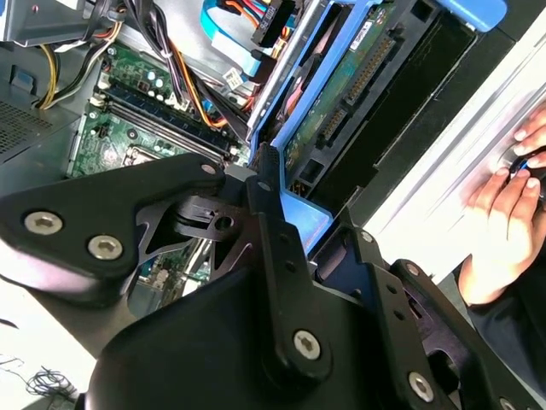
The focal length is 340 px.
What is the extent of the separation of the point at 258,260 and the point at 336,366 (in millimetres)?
29

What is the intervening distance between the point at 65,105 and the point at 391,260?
453mm

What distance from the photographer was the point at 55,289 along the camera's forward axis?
0.062 metres

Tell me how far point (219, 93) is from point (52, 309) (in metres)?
0.270

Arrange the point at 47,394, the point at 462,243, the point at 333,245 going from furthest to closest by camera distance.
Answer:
1. the point at 47,394
2. the point at 462,243
3. the point at 333,245

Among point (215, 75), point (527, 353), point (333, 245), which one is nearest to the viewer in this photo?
point (333, 245)

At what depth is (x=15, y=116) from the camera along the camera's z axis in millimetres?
315

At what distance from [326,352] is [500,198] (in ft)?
1.329

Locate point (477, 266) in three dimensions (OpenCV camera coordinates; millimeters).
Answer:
(294, 91, 479)

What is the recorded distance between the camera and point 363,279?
99 mm

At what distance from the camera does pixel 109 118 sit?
360 millimetres

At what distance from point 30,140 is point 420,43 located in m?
0.324

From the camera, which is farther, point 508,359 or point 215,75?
point 508,359

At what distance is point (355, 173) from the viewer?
136 millimetres

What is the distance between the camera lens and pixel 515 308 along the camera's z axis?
557 millimetres

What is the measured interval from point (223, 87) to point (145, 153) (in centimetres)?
12.8

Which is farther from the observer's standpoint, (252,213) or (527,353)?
(527,353)

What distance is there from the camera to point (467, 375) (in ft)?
0.285

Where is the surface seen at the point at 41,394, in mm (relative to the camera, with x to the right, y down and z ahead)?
(-1294, 1072, 1875)

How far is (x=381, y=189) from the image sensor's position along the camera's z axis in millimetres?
225

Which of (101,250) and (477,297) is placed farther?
(477,297)

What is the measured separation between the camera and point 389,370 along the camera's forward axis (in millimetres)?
68

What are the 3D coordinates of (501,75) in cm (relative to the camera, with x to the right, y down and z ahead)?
(24.4, -13.5, 35.5)
